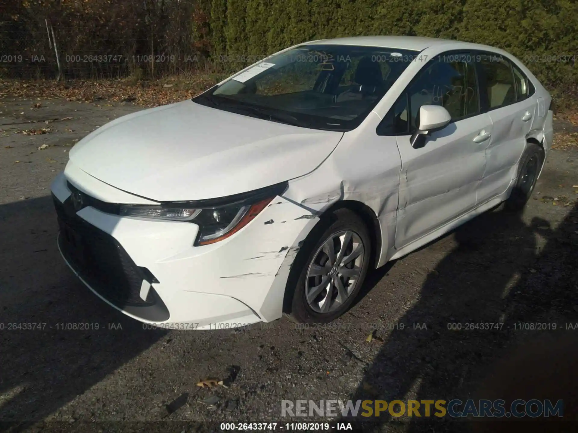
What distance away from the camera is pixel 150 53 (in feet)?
44.6

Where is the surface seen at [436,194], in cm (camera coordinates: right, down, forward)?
(107, -16, 353)

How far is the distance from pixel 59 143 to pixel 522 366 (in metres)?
6.73

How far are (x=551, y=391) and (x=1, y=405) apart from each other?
292cm

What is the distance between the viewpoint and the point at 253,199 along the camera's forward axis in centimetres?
252

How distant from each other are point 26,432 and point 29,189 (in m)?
3.52

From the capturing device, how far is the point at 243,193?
8.22 feet

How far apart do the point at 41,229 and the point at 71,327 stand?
156 cm

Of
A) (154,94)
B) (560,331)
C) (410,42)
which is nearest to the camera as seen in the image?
(560,331)

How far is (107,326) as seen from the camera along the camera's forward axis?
3037 mm

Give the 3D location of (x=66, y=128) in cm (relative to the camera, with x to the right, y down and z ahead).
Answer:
(-374, -147, 814)

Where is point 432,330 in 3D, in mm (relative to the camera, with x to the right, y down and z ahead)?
(931, 738, 3143)

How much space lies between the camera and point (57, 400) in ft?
8.16

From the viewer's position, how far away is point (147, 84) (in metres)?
12.8

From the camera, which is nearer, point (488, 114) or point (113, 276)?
point (113, 276)

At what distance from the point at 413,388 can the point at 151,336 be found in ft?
5.17

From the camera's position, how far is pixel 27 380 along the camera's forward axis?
2.62 meters

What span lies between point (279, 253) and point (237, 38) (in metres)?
11.9

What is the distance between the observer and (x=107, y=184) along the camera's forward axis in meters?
2.66

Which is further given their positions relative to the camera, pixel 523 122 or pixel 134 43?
pixel 134 43

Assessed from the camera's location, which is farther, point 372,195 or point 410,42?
point 410,42

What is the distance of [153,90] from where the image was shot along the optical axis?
12.3 m

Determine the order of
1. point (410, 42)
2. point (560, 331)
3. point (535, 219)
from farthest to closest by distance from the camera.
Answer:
point (535, 219) → point (410, 42) → point (560, 331)
